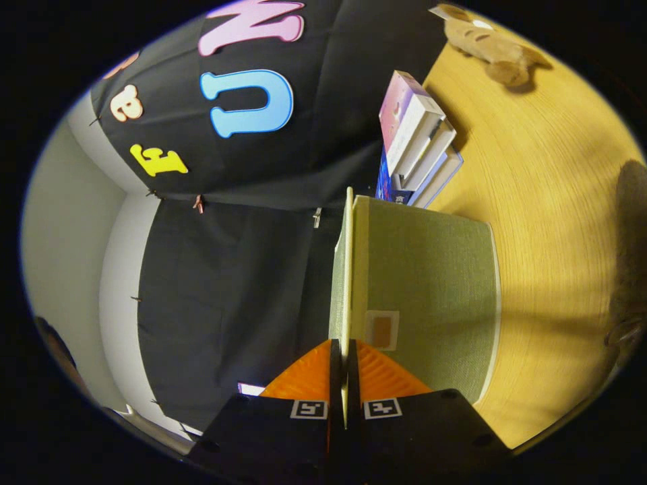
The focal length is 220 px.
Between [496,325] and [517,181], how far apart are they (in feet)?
0.606

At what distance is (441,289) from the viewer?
6.74 inches

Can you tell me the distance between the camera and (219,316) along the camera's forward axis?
0.985 metres

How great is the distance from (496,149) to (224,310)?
47.31 inches

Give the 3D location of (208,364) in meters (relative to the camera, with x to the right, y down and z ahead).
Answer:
(-0.643, 0.730, 0.897)

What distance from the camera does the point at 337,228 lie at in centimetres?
105.0

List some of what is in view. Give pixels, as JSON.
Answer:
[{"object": "plush toy", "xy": [492, 44]}, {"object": "tabletop", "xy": [548, 202]}, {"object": "storage box lid", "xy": [347, 269]}]

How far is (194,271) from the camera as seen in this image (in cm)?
109.0

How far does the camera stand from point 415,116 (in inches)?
9.02

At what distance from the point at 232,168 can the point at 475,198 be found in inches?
38.91

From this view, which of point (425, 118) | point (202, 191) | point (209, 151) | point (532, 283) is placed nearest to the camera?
point (532, 283)

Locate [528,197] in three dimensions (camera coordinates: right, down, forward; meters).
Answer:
(0.209, -0.058, 0.149)

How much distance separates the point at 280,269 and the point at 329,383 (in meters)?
0.972

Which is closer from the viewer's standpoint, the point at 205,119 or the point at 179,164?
the point at 205,119

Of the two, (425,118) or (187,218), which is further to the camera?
(187,218)

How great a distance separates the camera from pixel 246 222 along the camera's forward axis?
114.1 cm

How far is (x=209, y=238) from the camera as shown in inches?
45.13

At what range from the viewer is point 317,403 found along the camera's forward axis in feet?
0.199
